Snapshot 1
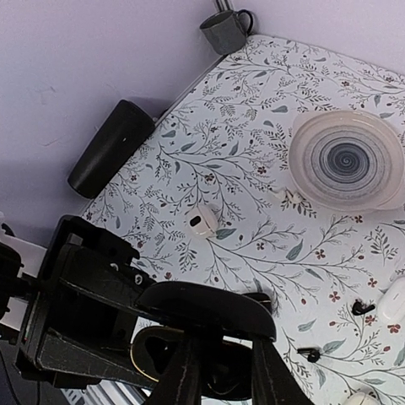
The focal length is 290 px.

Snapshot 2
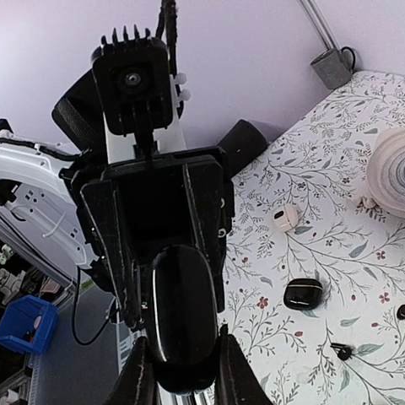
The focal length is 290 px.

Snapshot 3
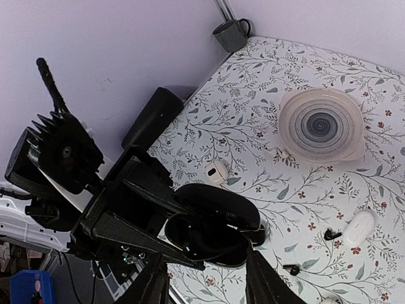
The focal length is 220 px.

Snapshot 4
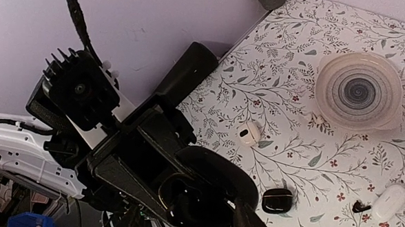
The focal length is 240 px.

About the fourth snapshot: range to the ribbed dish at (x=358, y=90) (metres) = 0.374
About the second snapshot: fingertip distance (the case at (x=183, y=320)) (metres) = 0.023
